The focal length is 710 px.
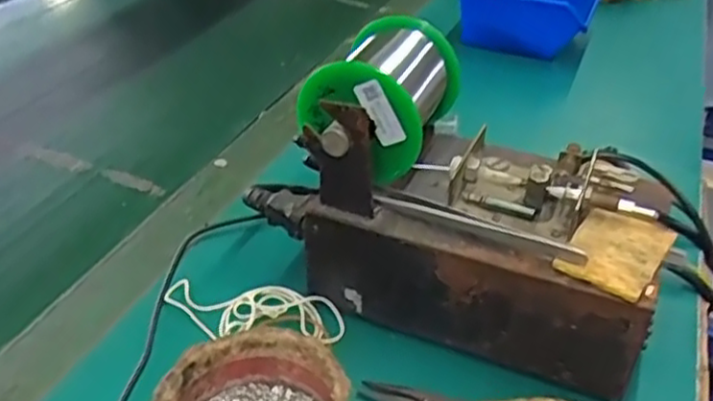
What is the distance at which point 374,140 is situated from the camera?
1.216 ft

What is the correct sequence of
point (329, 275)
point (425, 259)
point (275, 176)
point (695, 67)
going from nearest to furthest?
point (425, 259) < point (329, 275) < point (275, 176) < point (695, 67)

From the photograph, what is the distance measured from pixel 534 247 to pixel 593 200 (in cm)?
4.5

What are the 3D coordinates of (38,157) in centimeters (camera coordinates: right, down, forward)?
(-24.2, -3.2, 54.2)

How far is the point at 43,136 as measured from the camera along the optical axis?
1.863 feet

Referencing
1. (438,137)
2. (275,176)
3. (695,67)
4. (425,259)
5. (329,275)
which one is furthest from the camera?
(695,67)

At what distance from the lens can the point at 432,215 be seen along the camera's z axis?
36.7 cm

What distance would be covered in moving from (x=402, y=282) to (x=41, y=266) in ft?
0.775

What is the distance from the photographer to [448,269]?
1.173 ft

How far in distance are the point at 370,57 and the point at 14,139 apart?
309 millimetres

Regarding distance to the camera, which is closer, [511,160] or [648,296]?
[648,296]

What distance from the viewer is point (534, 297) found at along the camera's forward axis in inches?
13.55

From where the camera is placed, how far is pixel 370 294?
39.2cm

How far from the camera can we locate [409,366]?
1.308 feet

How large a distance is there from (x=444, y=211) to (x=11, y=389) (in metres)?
0.239

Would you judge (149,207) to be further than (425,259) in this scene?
Yes

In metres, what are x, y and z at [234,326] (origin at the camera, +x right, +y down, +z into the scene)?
(-0.067, 0.070, 0.393)

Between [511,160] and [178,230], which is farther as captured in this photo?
[178,230]

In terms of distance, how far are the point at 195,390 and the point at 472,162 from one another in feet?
0.603

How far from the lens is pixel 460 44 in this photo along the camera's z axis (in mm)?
739

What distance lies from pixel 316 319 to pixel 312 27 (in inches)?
20.93

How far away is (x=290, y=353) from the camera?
0.347 m

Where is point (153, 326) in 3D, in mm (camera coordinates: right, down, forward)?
(-115, 71, 401)
